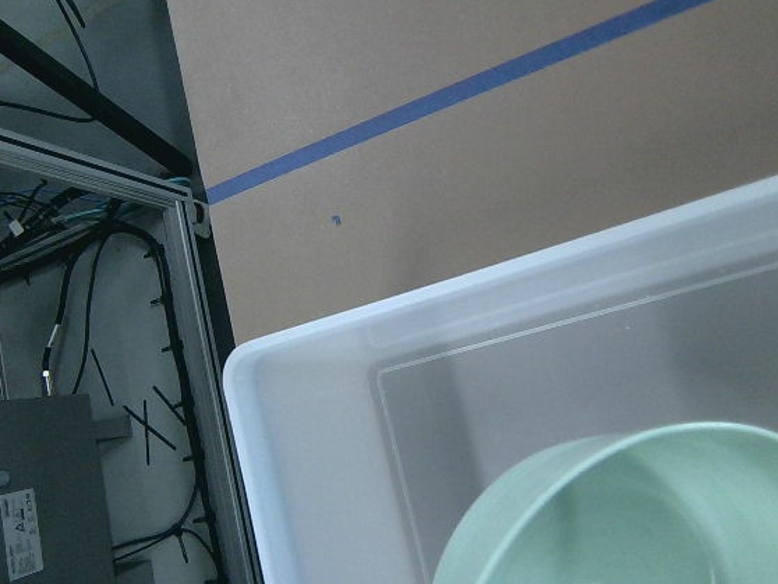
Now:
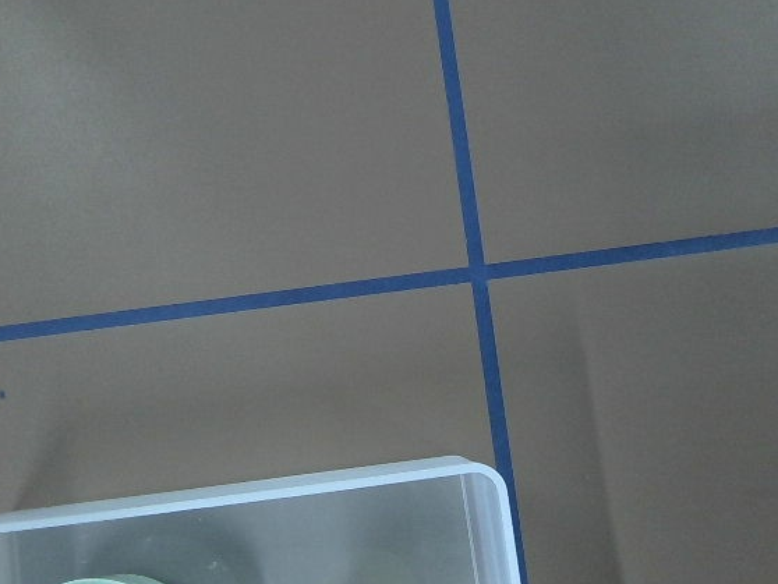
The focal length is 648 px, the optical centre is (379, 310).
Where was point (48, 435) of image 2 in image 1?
[400, 257]
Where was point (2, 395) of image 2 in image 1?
[337, 219]
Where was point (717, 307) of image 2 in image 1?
out of view
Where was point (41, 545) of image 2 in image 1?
[414, 396]
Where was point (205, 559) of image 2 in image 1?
[650, 388]
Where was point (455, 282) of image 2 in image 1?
out of view
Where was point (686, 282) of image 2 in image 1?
out of view
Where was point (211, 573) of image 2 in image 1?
[663, 407]
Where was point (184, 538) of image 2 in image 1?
[612, 362]
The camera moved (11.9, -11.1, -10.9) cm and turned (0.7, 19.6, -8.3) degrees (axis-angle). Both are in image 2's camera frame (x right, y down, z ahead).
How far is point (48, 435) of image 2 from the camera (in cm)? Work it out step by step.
In image 1: (400, 257)
Lens distortion: small
Corrected for the turn = (400, 257) rotated by (-0.7, -19.6, 8.3) degrees = (180, 250)
Disparity in y = 250 - 435 = -185 px
Pixels from centre = 250 - 310 = -60 px
Depth = (focal length * move down - pixels from centre * move ahead) / disparity = (648 * (-11.1) - (-60) * (-10.9)) / (-185) = (-7192.8 - 654) / (-185) = -7846.8 / (-185) = 42.4 cm
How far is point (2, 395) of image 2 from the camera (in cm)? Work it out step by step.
In image 1: (337, 219)
Lens distortion: small
Corrected for the turn = (337, 219) rotated by (-0.7, -19.6, 8.3) degrees = (116, 197)
Disparity in y = 197 - 395 = -198 px
Pixels from centre = 197 - 310 = -113 px
Depth = (focal length * move down - pixels from centre * move ahead) / disparity = (648 * (-11.1) - (-113) * (-10.9)) / (-198) = (-7192.8 - 1231.7) / (-198) = -8424.5 / (-198) = 42.5 cm
